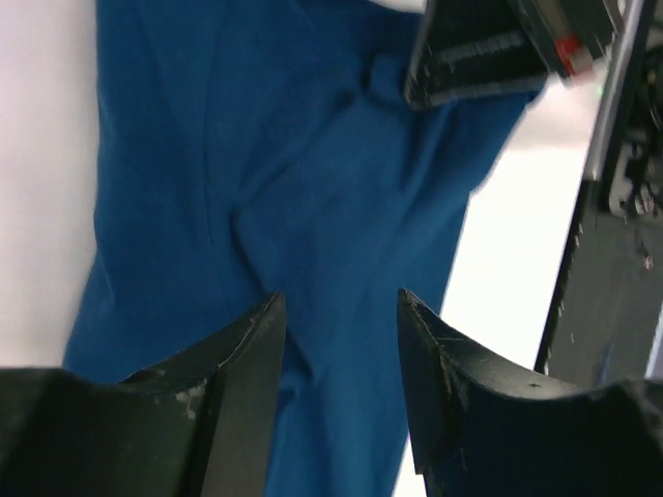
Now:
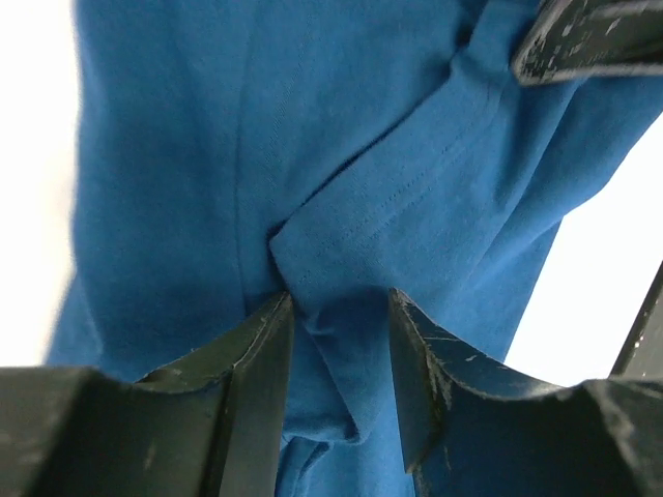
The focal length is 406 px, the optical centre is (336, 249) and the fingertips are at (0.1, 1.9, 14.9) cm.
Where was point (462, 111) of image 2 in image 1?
[366, 128]
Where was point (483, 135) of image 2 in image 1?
[383, 144]
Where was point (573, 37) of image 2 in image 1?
[433, 76]
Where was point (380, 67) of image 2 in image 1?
[303, 103]
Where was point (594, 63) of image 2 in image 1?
[451, 90]
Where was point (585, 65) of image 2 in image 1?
[446, 92]
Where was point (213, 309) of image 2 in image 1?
[196, 274]
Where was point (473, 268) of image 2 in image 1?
[391, 241]
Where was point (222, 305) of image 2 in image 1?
[201, 271]
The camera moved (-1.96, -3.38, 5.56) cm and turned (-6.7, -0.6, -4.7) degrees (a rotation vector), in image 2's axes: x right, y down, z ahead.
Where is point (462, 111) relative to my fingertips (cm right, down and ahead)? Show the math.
In image 1: (366, 128)
Lens distortion: small
Without the rotation = (366, 128) rotated by (6.7, 0.6, 4.7) degrees = (384, 77)
Disparity in x = 384 - 462 = -78 px
Pixels from centre = 384 - 336 = 48 px
Depth = (focal length * move right - pixels from centre * move ahead) / disparity = (406 * (-1.96) - 48 * 5.56) / (-78) = (-795.76 - 266.88) / (-78) = -1062.64 / (-78) = 13.6 cm
Right of the camera = (x - centre x) * depth / focal length = (462 - 336) * 13.6 / 406 = 4.2 cm
Down from the camera = (y - centre y) * depth / focal length = (111 - 249) * 13.6 / 406 = -4.6 cm
Offset = (right, down, depth) - fingertips = (4.2, -4.6, 13.6) - (0.1, 1.9, 14.9) = (4.1, -6.5, -1.3) cm
Between the fingers? no
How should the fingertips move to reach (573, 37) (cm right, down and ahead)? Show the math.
In image 1: (433, 76)
Lens distortion: small
Without the rotation = (433, 76) rotated by (6.7, 0.6, 4.7) degrees = (460, 26)
Disparity in x = 460 - 573 = -113 px
Pixels from centre = 460 - 336 = 124 px
Depth = (focal length * move right - pixels from centre * move ahead) / disparity = (406 * (-1.96) - 124 * 5.56) / (-113) = (-795.76 - 689.44) / (-113) = -1485.2 / (-113) = 13.1 cm
Right of the camera ≈ 7.8 cm
Down from the camera ≈ -6.9 cm
Offset = (right, down, depth) - fingertips = (7.8, -6.9, 13.1) - (0.1, 1.9, 14.9) = (7.7, -8.8, -1.8) cm
Between the fingers? no
